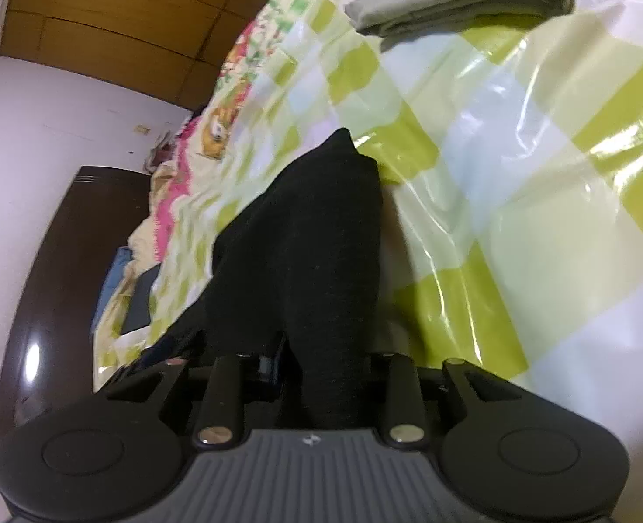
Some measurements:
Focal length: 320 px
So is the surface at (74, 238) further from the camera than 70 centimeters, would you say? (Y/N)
Y
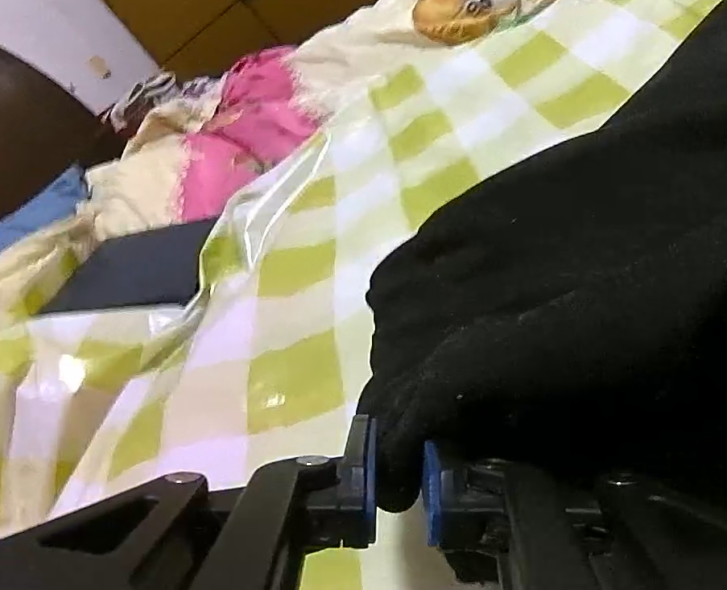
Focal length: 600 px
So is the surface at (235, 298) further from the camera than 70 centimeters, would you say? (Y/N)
N
